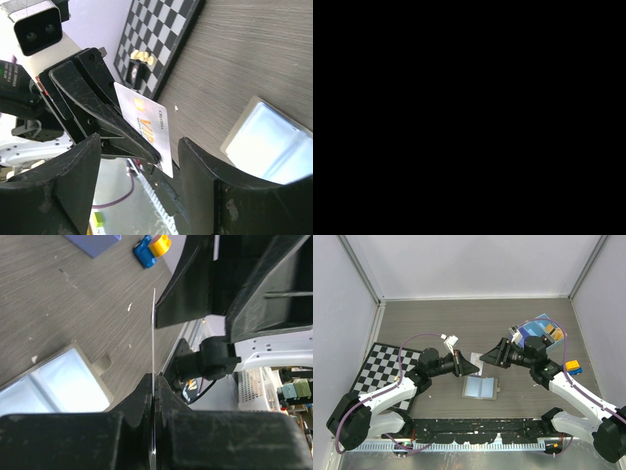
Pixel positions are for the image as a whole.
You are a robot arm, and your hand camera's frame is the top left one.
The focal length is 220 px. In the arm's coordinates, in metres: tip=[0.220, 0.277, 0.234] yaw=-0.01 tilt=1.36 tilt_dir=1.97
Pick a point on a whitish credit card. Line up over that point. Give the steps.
Whitish credit card: at (154, 125)
Going straight down, the gripper lands at: (297, 150)
Offset right in the image ≈ -0.004 m
Offset up in the image ≈ 0.012 m
Image right, in the arm's axes = (cos(yaw), sin(yaw)) = (cos(-0.01), sin(-0.01)) = (1.000, -0.010)
Image up, in the arm's axes = (-sin(yaw), cos(yaw)) = (0.010, 1.000)
Move = offset right * image right + offset up * image up = -0.004 * (1.000, -0.010) + 0.012 * (0.010, 1.000) = (-0.004, 0.012) m
New position = tip + move = (0.220, 0.277) + (-0.004, 0.012) = (0.216, 0.289) m
Distance to move = sqrt((-0.004)^2 + 0.012^2) = 0.013 m
Lined up already (within 0.02 m)? 0.013 < 0.02, so yes
